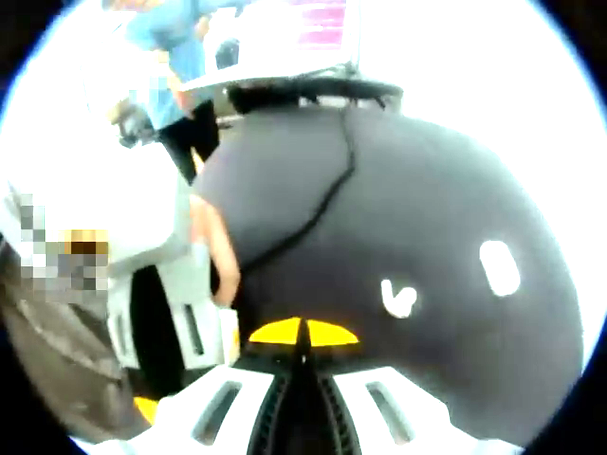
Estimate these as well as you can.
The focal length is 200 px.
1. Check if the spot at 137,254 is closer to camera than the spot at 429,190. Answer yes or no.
Yes.
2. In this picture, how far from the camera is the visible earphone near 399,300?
Estimated at 122 millimetres.
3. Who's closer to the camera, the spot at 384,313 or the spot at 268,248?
That would be the spot at 384,313.
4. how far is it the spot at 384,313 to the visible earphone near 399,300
I get 15 millimetres.
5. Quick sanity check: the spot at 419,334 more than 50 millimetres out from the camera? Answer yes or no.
Yes.
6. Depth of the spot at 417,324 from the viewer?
119 millimetres from the camera.
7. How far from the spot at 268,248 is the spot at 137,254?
I'd say 109 millimetres.
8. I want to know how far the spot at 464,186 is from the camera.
The depth is 226 millimetres.
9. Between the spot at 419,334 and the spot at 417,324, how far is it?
Looks like 8 millimetres.
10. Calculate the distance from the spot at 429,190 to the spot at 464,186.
Looks like 82 millimetres.
